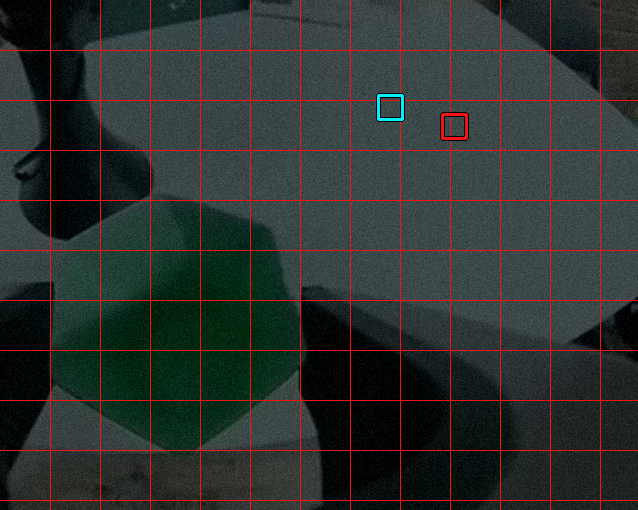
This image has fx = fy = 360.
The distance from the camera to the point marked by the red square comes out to 352 mm.
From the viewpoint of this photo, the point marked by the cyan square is 349 mm away.
